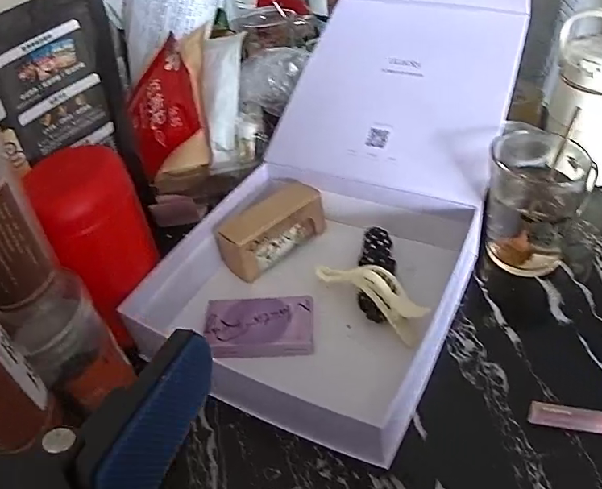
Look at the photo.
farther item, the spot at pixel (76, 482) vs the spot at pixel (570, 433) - The spot at pixel (570, 433)
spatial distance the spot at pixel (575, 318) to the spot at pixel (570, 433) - 4.4 in
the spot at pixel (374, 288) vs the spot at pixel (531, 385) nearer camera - The spot at pixel (531, 385)
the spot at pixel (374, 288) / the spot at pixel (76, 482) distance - 12.8 in
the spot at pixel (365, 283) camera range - 15.2 in
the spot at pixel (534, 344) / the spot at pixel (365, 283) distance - 5.7 in
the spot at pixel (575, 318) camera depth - 14.3 in
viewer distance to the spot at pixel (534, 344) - 14.0 in
